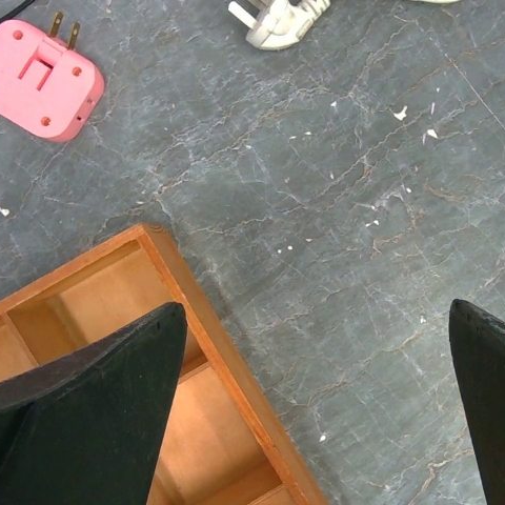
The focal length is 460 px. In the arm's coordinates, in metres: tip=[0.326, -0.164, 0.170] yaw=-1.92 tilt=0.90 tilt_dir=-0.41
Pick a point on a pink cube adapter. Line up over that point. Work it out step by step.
Pink cube adapter: at (34, 81)
Where the gripper would land: (301, 284)
Error right in the picture ≈ -0.163 m
Error up in the picture ≈ 0.125 m
Picture right, in the arm's axes = (cos(yaw), sin(yaw)) = (cos(-1.92), sin(-1.92)) = (-0.342, -0.940)
Picture up, in the arm's axes = (-sin(yaw), cos(yaw)) = (0.940, -0.342)
Move = error right · picture right + error up · picture up = -0.163 · (-0.342, -0.940) + 0.125 · (0.940, -0.342) = (0.173, 0.110) m
New position = tip + move = (0.326, -0.164) + (0.173, 0.110) = (0.499, -0.054) m
Length of the move = √(0.173² + 0.110²) = 0.205 m
Lined up before the move (within 0.02 m)? 0.205 ≥ 0.02, so no
